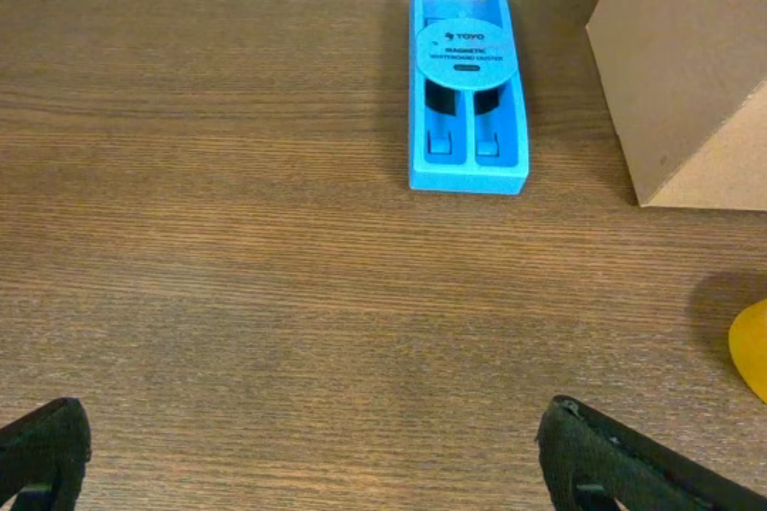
Query: In a straight line, how far is the blue whiteboard duster from the fingertips? Report lengths in meters. Number only.
Result: 0.180
Query: Which way should the end effector shift to line up with the yellow highlighter, left or right?
Result: right
Query: What forward advance puts the fingertips level with the yellow highlighter? Report lengths in meters. Number only.
Result: 0.070
